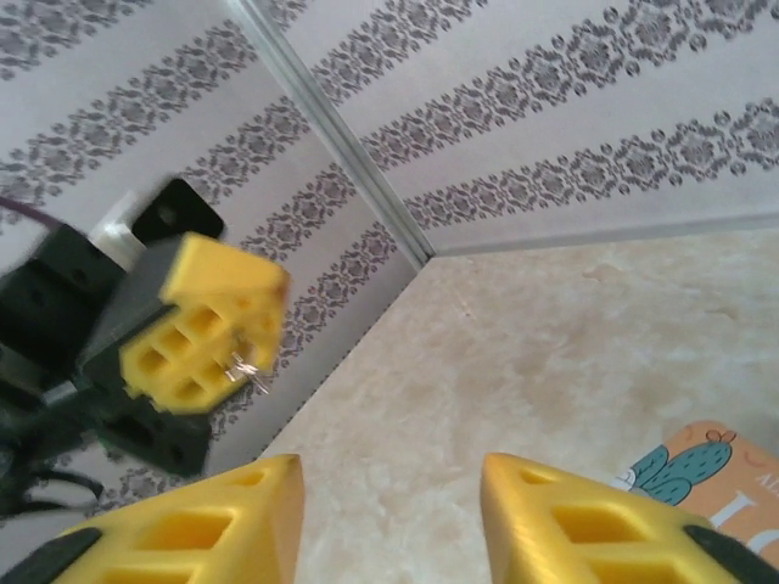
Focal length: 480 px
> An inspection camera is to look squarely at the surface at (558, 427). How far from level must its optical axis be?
about 90 degrees
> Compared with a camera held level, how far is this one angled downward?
about 22 degrees
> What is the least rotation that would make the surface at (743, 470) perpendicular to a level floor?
about 89 degrees
